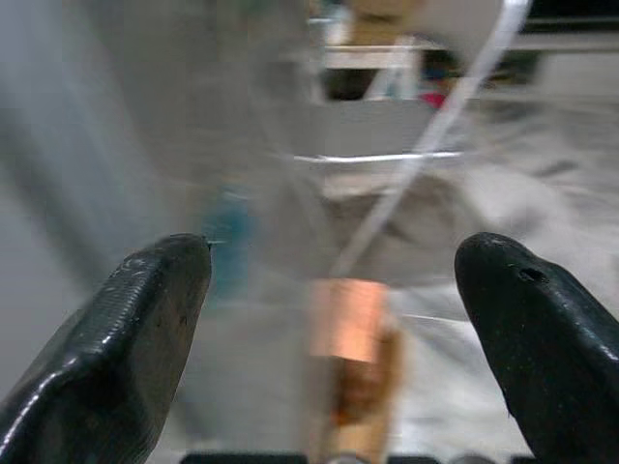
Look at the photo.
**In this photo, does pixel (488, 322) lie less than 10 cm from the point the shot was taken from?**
yes

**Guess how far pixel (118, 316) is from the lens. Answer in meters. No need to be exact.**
about 0.06 m

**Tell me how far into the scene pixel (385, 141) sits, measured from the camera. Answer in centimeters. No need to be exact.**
about 94 cm

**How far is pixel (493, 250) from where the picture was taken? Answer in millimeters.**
about 88 mm

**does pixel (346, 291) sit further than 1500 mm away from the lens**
no

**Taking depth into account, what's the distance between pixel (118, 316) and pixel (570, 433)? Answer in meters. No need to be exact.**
about 0.08 m

